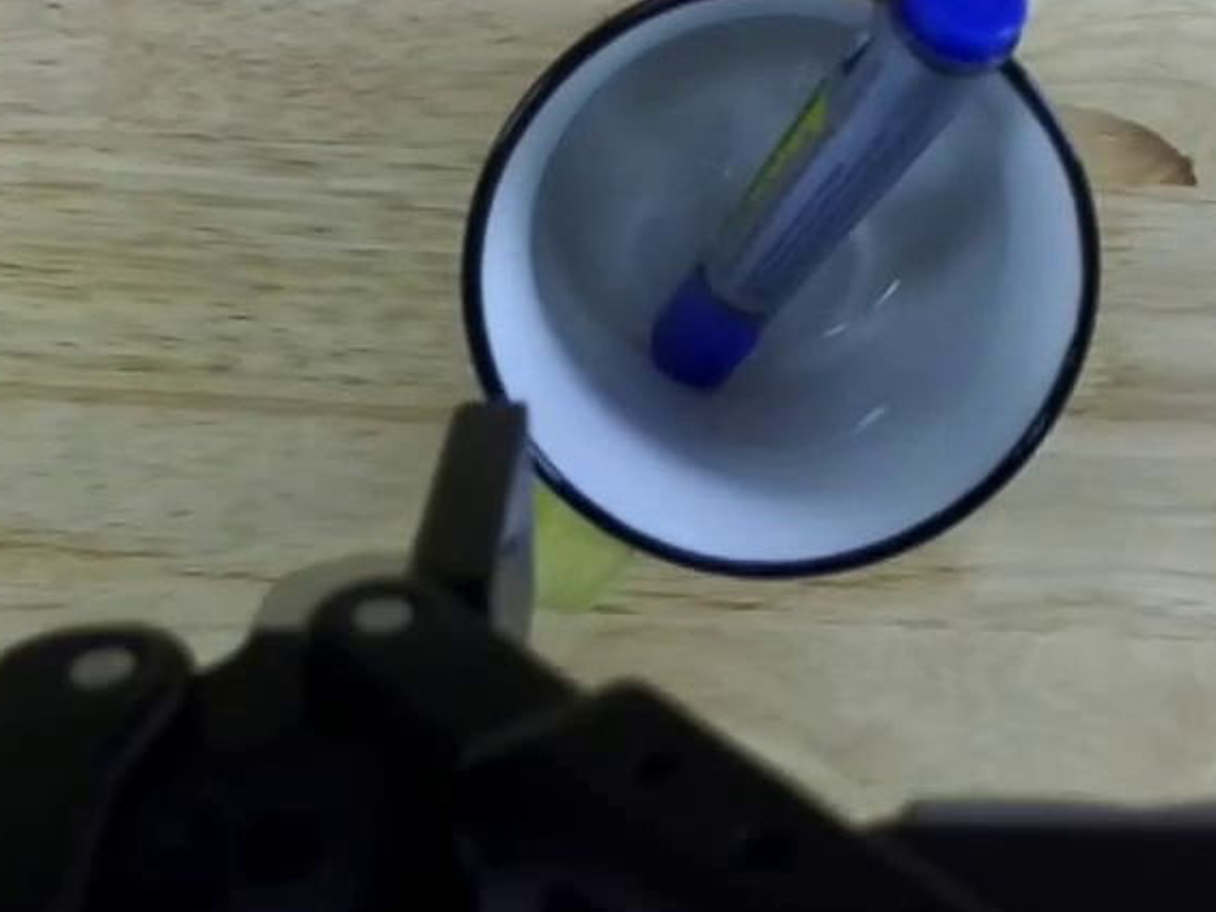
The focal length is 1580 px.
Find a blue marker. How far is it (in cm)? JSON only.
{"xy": [943, 29], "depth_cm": 20.4}
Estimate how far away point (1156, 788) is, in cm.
36.2
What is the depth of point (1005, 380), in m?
0.255
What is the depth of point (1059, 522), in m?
0.344
